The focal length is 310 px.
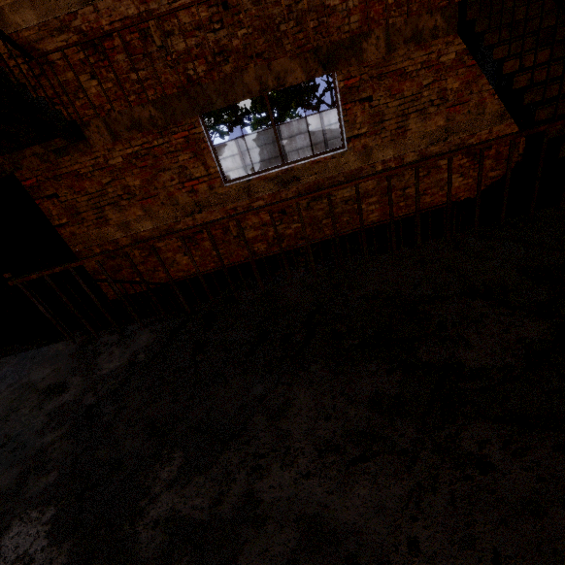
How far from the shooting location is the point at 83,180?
6.30 m

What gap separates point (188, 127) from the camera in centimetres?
592

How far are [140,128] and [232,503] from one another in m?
4.71

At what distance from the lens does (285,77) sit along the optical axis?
14.0 ft

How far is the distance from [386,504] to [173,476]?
117 centimetres

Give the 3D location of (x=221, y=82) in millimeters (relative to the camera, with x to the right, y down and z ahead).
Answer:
(-797, -2660, 4241)

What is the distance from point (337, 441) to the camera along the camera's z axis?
166 cm

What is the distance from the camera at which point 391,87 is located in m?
5.79

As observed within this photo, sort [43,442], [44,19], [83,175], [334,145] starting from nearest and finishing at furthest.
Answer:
[43,442] < [44,19] < [83,175] < [334,145]

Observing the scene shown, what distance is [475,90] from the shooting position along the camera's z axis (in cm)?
589

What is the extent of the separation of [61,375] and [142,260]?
4805 mm

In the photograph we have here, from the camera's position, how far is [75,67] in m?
5.36

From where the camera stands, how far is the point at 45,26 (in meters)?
5.07

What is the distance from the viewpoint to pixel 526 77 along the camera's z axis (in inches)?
133

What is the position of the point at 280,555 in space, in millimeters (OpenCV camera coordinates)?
(-8, 1193, 1321)

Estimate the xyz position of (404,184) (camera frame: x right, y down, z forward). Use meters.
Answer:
(2.67, -2.12, 6.77)

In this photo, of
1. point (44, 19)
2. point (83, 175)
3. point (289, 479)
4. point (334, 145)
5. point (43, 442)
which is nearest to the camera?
point (289, 479)

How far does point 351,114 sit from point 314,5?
1.72 meters

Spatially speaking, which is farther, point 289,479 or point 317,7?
point 317,7

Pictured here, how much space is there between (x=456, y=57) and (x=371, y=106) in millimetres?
1645

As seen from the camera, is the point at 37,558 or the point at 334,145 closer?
the point at 37,558

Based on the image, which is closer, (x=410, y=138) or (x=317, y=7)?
(x=317, y=7)

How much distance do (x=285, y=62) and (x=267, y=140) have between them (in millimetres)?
18194
